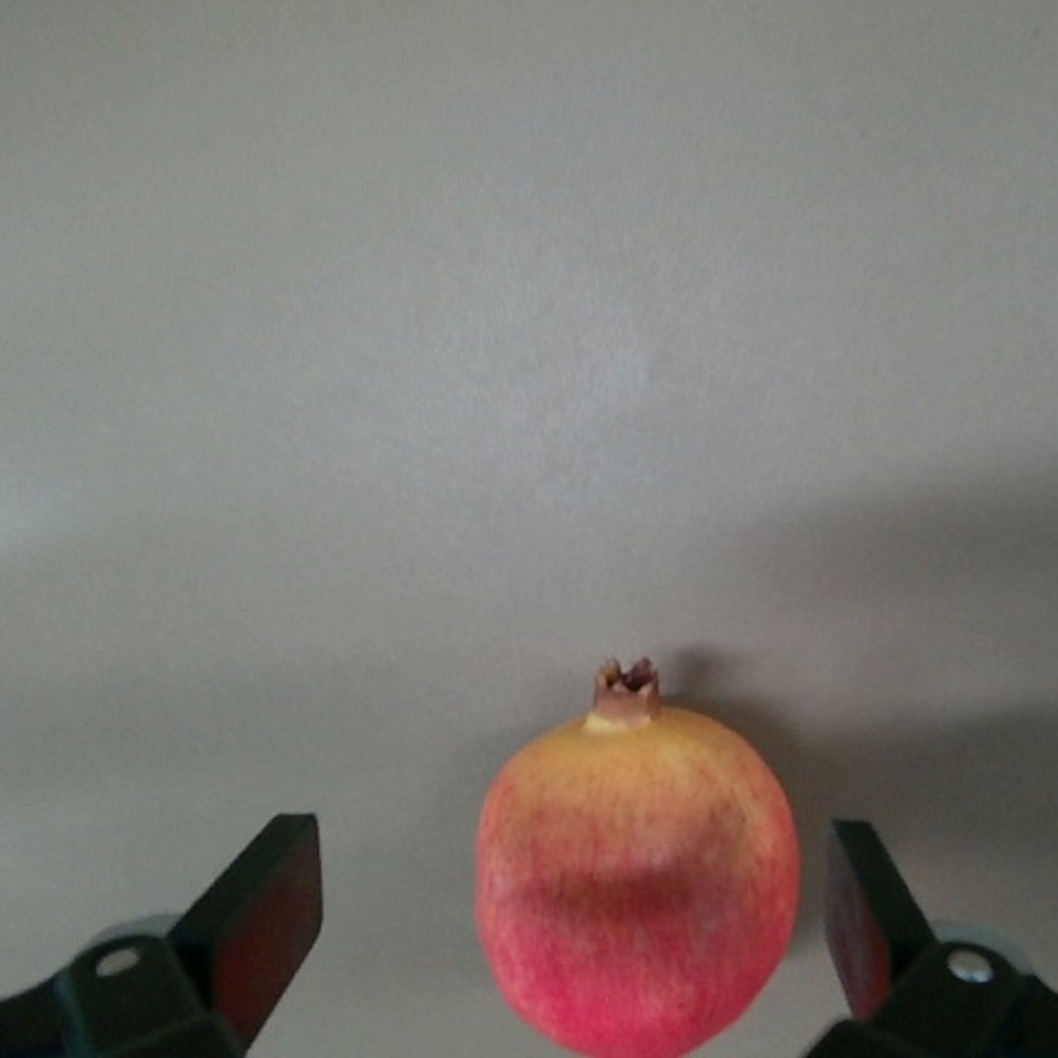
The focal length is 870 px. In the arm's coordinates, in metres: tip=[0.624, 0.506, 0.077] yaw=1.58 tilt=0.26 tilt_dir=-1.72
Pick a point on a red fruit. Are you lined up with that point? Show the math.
Red fruit: pixel (637, 909)
Spot straight below the gripper: (601, 811)
Error right in the image ≈ 0.009 m
Error up in the image ≈ -0.018 m
Image right, in the arm's axes = (cos(yaw), sin(yaw)) = (cos(1.58), sin(1.58)) = (-0.009, 1.000)
Image up, in the arm's axes = (-sin(yaw), cos(yaw)) = (-1.000, -0.009)
Move = error right * image right + error up * image up = 0.009 * (-0.009, 1.000) + (-0.018) * (-1.000, -0.009) = (0.018, 0.009) m
Target = tip + move = (0.624, 0.506) + (0.018, 0.009) = (0.642, 0.515) m
Distance to move = sqrt(0.018^2 + 0.009^2) = 0.02012 m
Lined up (within 0.02 m)? 0.02012 >= 0.02, so no
